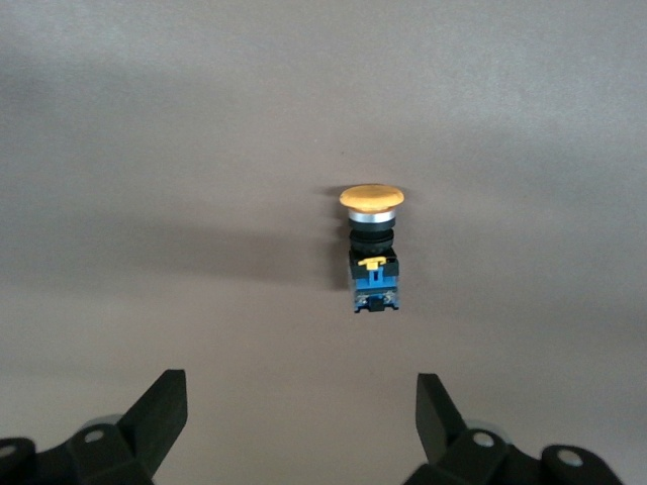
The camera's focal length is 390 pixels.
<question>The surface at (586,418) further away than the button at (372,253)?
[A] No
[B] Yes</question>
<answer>[B]</answer>
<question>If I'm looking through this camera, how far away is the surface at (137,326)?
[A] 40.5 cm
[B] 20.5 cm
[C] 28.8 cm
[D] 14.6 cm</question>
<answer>[C]</answer>
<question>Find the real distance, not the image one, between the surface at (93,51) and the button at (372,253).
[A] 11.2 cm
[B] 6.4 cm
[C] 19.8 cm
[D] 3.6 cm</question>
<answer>[C]</answer>
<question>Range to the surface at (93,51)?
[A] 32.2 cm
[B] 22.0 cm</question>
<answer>[B]</answer>
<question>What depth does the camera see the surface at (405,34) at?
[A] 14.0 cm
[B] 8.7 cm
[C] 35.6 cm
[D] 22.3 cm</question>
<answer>[D]</answer>
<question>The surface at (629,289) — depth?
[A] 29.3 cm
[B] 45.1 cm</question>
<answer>[A]</answer>
